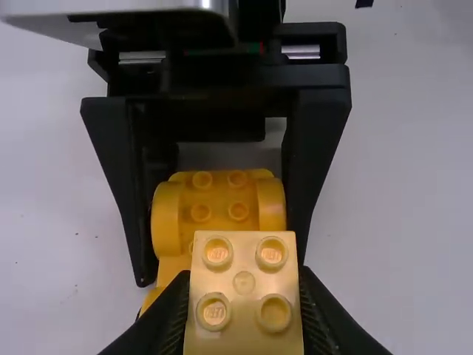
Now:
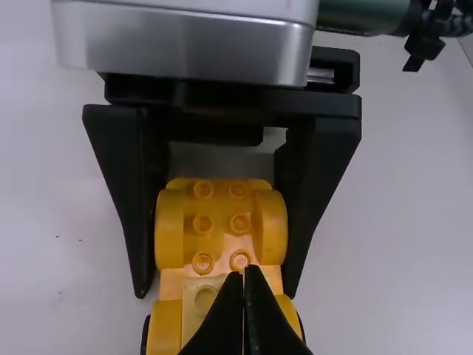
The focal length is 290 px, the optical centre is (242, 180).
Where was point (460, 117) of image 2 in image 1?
out of view
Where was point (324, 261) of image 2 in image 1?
[344, 256]
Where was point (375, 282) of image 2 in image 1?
[406, 279]
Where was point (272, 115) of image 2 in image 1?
[260, 94]
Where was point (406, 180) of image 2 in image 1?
[437, 168]
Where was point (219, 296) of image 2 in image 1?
on the gripper
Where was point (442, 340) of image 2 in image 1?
out of view
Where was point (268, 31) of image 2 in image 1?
out of view
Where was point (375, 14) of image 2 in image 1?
moved
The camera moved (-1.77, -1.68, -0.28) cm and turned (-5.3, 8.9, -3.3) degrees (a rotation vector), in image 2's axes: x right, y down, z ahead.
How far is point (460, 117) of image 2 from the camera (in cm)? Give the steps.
Match in image 1: out of view, so can't triangulate
Depth ≈ 21.5 cm
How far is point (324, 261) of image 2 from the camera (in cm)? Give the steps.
Match in image 1: (344, 256)
Lens distortion: small
Corrected for the turn = (344, 256) rotated by (5.3, -8.9, 3.3) degrees = (291, 230)
Parallax in x = 291 − 324 = -33 px
Pixels from centre = 291 − 242 = 49 px
Depth = (focal length × move right − pixels from centre × move ahead) ÷ parallax = (290 × (-1.77) − 49 × (-0.28)) ÷ (-33) = (-513.3 − (-13.72)) ÷ (-33) = -499.58 ÷ (-33) = 15.1 cm
